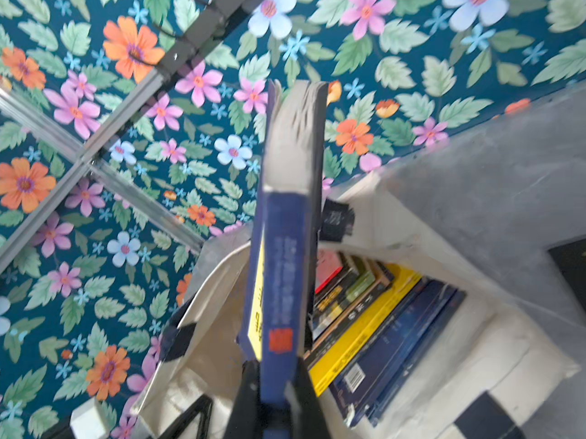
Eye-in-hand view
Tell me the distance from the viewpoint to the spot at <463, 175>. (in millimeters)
About 498 millimeters
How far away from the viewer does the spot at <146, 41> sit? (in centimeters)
About 49.2 centimeters
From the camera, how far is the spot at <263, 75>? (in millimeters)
About 532 millimeters
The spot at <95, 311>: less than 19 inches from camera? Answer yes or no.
No
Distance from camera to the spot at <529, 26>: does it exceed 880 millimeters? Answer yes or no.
No
